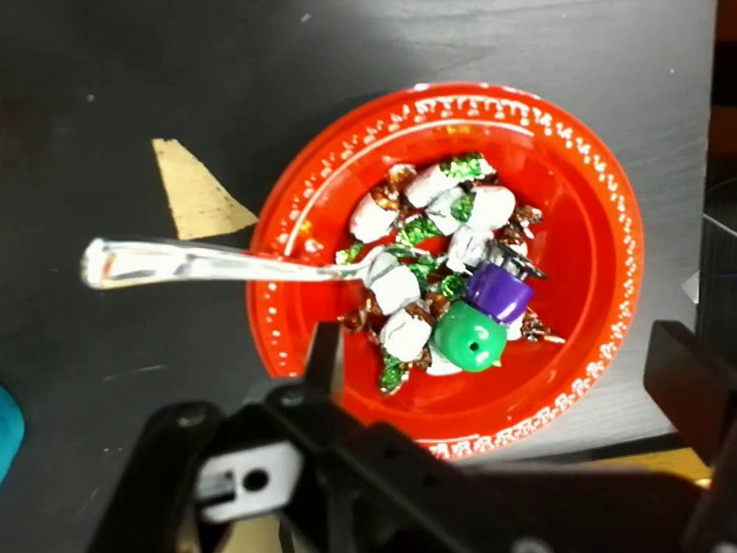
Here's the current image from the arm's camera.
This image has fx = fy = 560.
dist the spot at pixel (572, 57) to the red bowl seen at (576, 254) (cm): 9.3
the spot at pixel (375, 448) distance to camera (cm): 9.1
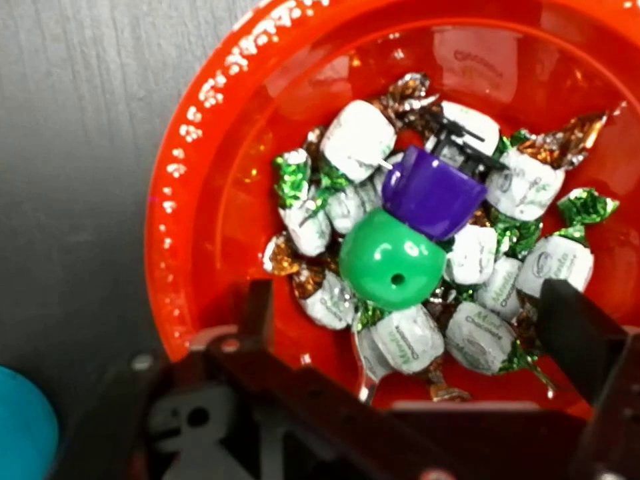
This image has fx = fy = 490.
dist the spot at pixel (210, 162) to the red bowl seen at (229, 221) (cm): 2.5
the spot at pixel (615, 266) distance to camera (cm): 16.2
